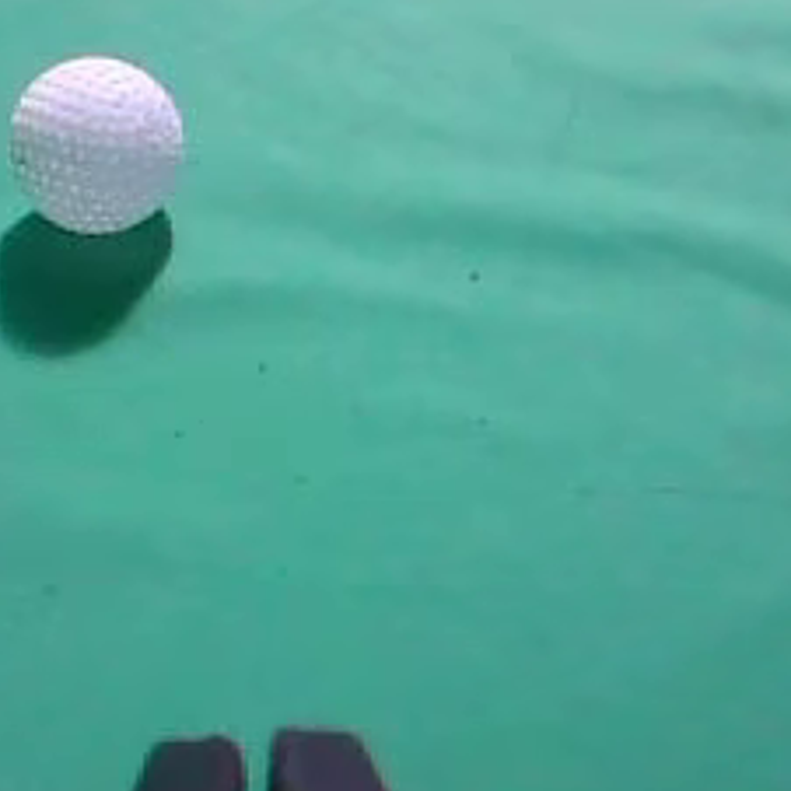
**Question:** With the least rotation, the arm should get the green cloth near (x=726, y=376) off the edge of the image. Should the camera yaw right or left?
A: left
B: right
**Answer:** A

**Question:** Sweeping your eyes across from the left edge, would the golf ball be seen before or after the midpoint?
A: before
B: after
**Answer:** A

